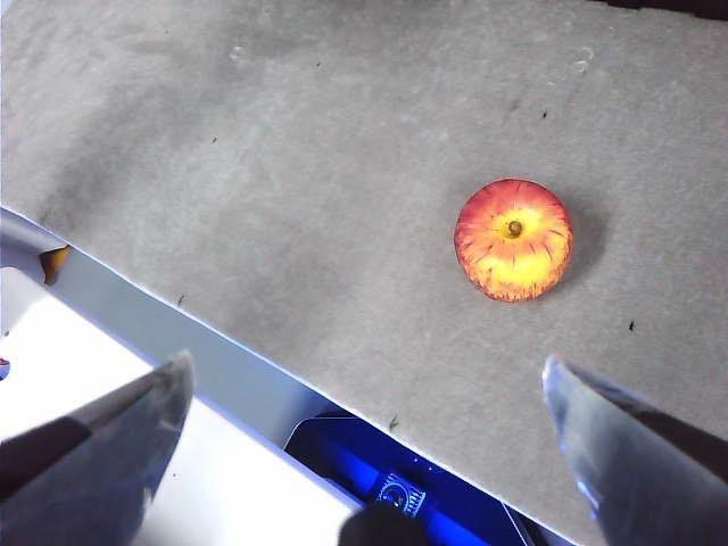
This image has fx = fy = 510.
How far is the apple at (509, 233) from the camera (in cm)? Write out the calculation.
Actual size ≈ 7.1 cm
Endpoints: (480, 189), (547, 289)
Size in the image = √((547 - 480)² + (289 - 189)²) = 120 px
Distance = focal length · actual size / size in the image = 510 · 7.1 / 120 = 30.2 cm
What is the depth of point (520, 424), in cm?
31.8
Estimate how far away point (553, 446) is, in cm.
30.7
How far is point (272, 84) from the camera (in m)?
0.492
